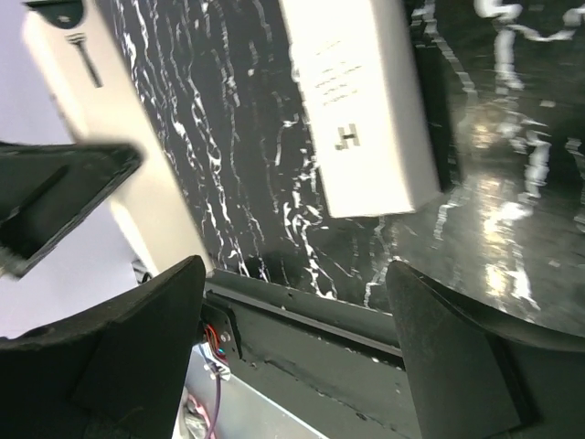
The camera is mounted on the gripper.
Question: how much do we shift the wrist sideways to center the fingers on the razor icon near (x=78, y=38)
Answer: Roughly 11.3 cm left.

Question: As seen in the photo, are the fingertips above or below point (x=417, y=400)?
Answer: The fingertips appear above point (x=417, y=400) in the photo.

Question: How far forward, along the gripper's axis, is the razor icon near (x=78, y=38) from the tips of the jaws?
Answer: Approx. 11.4 cm.

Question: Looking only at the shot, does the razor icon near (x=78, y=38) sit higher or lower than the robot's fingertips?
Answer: The razor icon near (x=78, y=38) is higher in the shot.

